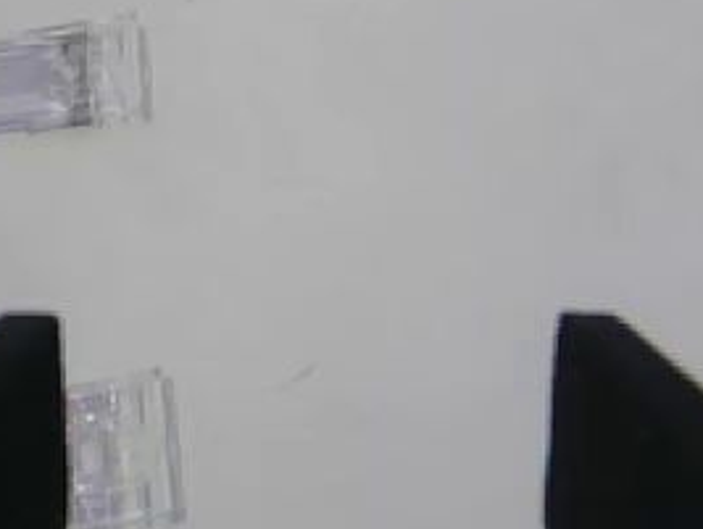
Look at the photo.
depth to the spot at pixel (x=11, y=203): 13 inches
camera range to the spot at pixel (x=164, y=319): 13 inches
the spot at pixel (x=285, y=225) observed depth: 13 inches
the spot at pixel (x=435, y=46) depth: 15 inches
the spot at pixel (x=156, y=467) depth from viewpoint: 12 inches
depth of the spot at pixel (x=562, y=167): 14 inches
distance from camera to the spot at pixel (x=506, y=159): 14 inches
